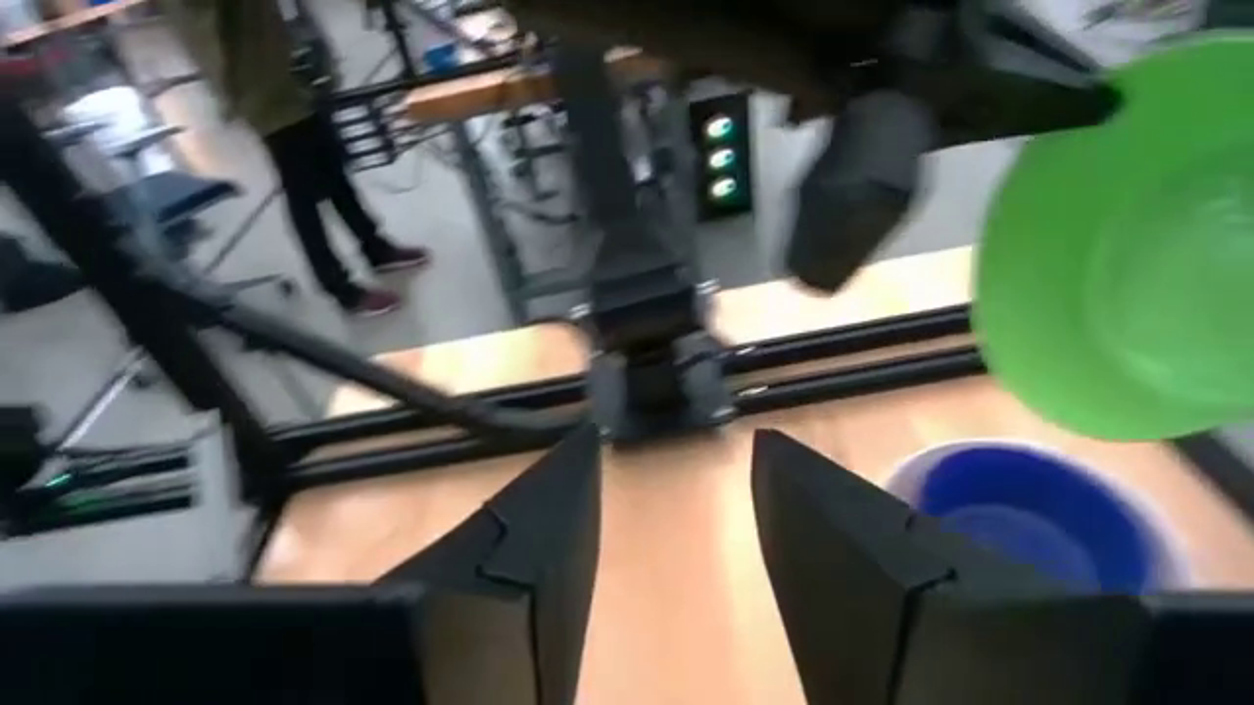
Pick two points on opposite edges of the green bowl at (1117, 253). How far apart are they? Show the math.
Actual size ≈ 12.3 cm
Opposite edges: (1113, 73), (1113, 437)
Size in pixels = 437 - 73 = 364 px
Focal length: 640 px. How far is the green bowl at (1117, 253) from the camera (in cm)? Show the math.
Distance from the camera = focal length × actual size / size in pixels = 640 × 12.3 / 364 = 21.6 cm
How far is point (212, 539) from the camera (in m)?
0.516
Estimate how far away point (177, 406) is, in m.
0.515
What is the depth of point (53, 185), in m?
0.404
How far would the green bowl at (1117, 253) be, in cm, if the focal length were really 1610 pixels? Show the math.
Distance from the camera = focal length × actual size / size in pixels = 1610 × 12.3 / 364 = 54.4 cm
